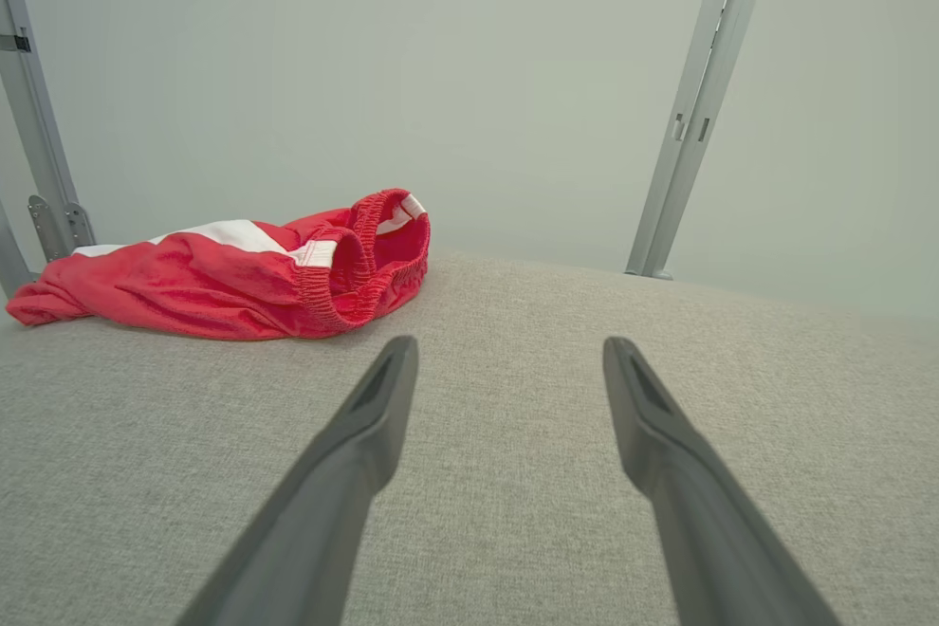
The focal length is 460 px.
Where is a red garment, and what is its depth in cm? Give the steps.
Position in the image: (232, 278)
Edges: (29, 325), (427, 250)
Apparent size = √((427 - 29)² + (325 - 250)²) = 405 px
True size ≈ 28.1 cm
Distance from the camera = focal length · true size / apparent size = 460 · 28.1 / 405 = 31.9 cm
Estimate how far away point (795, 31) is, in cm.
63.6
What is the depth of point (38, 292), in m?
0.322
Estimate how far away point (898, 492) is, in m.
0.254
